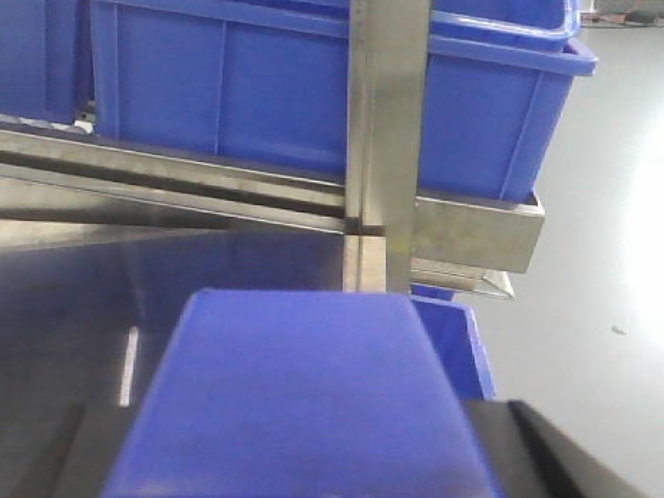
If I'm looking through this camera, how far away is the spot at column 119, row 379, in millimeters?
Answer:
476
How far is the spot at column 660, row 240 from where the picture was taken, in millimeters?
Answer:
2327
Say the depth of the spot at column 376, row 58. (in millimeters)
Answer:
598
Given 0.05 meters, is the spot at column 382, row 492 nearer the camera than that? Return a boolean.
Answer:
False
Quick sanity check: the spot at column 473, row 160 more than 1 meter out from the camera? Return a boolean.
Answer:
False
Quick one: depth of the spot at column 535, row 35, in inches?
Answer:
25.8
